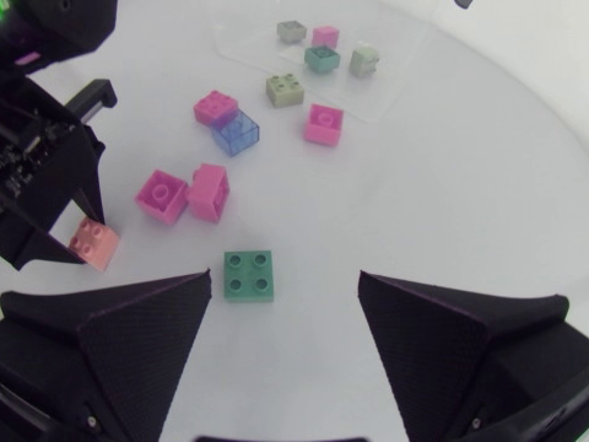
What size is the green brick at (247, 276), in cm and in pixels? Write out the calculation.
Physical size: about 3.1 cm
Opposite edges: (223, 276), (273, 276)
Apparent size = 273 - 223 = 50 px
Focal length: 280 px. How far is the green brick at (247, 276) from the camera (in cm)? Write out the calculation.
Distance from the camera = focal length * physical size / apparent size = 280 * 3.1 / 50 = 17.4 cm
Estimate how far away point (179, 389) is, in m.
0.15
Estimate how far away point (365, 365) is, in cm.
16.4
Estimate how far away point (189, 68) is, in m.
0.31
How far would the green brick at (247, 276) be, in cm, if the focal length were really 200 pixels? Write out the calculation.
Distance from the camera = focal length * physical size / apparent size = 200 * 3.1 / 50 = 12.4 cm
